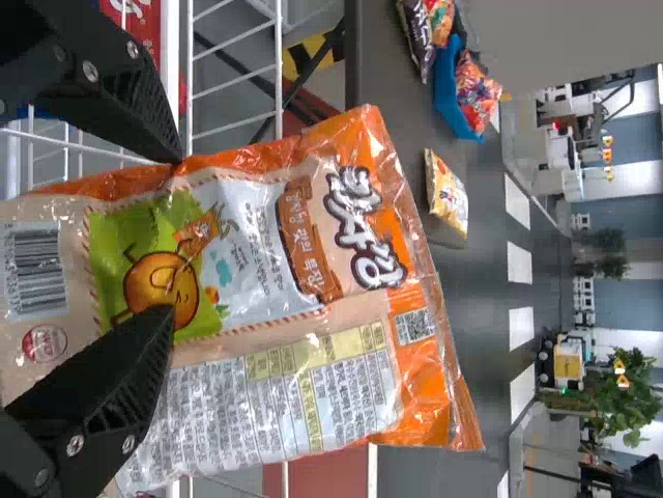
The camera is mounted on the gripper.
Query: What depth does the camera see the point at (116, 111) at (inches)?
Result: Roughly 5.1 inches.
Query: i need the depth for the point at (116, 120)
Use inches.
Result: The depth is 5.4 inches.
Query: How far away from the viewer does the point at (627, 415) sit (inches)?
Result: It's roughly 245.4 inches from the lens.
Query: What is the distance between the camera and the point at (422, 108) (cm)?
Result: About 113.1 centimetres from the camera.
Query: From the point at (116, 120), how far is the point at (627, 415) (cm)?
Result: About 806.2 centimetres, straight-line.
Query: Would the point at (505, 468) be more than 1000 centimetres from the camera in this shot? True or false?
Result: false
